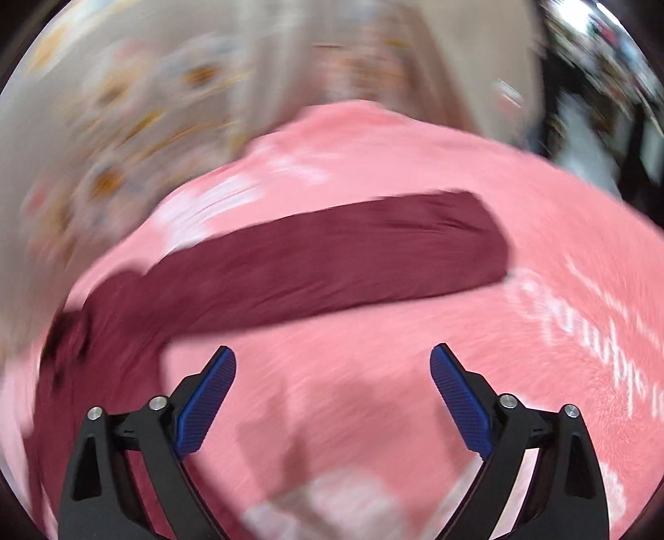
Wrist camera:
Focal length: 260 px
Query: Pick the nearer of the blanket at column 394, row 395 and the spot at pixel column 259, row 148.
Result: the blanket at column 394, row 395
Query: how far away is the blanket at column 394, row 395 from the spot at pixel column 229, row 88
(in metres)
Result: 0.61 m
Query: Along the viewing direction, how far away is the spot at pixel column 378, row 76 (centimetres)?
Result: 52 cm
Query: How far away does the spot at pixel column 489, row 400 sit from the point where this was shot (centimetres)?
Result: 7 cm
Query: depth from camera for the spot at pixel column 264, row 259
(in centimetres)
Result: 28 cm
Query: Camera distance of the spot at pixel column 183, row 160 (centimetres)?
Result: 46 cm
